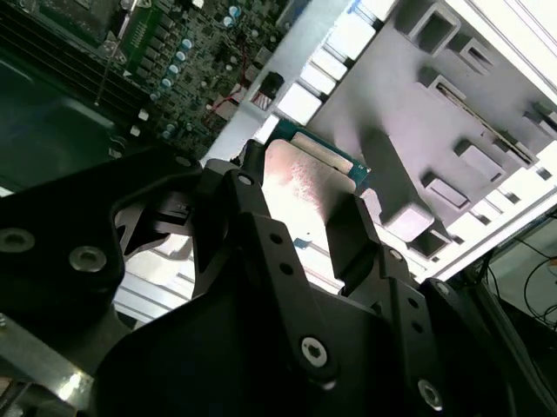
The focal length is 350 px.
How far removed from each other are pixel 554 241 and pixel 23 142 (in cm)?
162.7

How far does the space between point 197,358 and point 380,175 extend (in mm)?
273

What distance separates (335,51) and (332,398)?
12.49 inches

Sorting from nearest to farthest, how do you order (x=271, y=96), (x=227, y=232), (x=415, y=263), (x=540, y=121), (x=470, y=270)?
1. (x=227, y=232)
2. (x=271, y=96)
3. (x=540, y=121)
4. (x=415, y=263)
5. (x=470, y=270)

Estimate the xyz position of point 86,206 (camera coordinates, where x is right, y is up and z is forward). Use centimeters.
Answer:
(-4.3, 0.0, 7.8)

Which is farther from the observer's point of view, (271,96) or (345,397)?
(271,96)

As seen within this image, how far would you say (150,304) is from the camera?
0.52 meters

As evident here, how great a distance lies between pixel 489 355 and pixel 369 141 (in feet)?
0.97

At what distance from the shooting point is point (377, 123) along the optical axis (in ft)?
1.15

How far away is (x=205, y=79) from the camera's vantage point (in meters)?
0.32

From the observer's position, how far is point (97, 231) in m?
0.07

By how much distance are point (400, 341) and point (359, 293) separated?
0.04 m

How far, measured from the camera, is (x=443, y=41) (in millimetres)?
271

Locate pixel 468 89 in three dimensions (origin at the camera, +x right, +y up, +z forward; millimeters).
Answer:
(183, 112, 327)

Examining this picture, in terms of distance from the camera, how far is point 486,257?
3.976 ft

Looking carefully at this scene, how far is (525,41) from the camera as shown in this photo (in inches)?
11.96

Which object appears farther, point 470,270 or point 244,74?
point 470,270

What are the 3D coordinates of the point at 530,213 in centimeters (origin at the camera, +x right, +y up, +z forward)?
(30.5, -0.9, 41.1)

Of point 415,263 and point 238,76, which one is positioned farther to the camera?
point 415,263

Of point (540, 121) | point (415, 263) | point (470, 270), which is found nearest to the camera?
point (540, 121)

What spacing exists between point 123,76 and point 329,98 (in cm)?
19.7

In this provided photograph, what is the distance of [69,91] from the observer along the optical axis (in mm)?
330

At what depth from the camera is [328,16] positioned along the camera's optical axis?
154 millimetres
